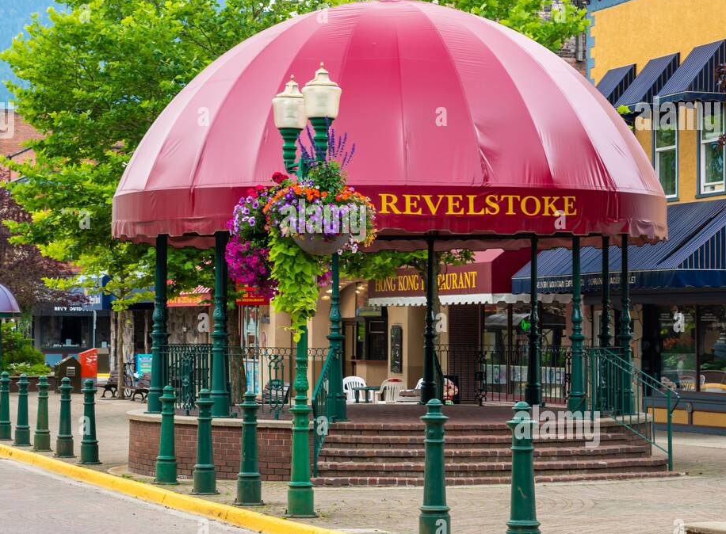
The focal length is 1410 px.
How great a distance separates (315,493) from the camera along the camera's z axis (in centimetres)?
1654

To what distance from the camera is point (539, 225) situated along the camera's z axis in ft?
60.0

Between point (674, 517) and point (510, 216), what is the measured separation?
5.21 m

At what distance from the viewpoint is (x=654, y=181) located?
20.1m

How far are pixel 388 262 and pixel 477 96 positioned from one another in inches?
442

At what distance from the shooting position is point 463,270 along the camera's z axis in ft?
108

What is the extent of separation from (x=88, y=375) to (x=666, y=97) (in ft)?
80.0

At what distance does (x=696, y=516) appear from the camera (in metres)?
14.3

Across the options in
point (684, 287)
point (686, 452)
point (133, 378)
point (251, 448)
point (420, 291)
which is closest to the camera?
point (251, 448)

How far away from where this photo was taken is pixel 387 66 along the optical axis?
1898 cm

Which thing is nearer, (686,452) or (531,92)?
(531,92)

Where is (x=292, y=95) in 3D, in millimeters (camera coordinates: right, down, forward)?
(-724, -1772, 14560)

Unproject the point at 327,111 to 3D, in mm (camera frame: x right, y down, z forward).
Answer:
(-366, -1617, 14657)

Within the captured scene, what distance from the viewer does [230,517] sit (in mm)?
14219

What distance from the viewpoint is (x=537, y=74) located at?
64.3ft

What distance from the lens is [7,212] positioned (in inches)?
2032

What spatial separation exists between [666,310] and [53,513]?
1841 cm

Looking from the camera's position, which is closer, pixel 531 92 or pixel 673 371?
pixel 531 92

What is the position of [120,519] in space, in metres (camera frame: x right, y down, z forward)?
(-2.45, 2.55, 14.20)

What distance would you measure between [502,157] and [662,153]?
1314cm

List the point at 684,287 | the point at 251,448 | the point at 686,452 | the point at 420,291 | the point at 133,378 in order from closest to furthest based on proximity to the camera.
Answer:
the point at 251,448
the point at 686,452
the point at 684,287
the point at 420,291
the point at 133,378

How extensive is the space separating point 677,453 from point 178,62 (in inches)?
502

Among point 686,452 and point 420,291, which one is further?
point 420,291
